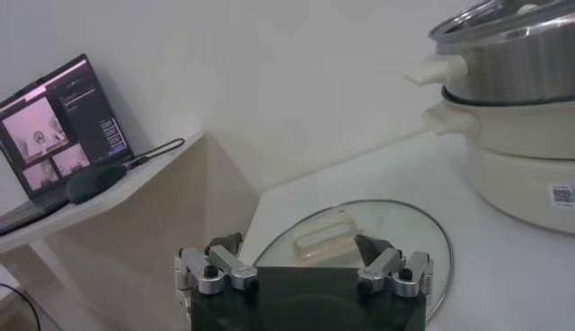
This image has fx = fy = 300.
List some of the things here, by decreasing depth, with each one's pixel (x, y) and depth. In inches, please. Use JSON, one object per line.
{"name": "black laptop", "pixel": [63, 123], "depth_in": 27.3}
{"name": "glass pot lid", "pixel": [325, 237], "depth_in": 15.0}
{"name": "glass pot lid", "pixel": [500, 17], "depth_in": 14.4}
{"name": "white electric steamer pot", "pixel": [506, 69], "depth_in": 10.1}

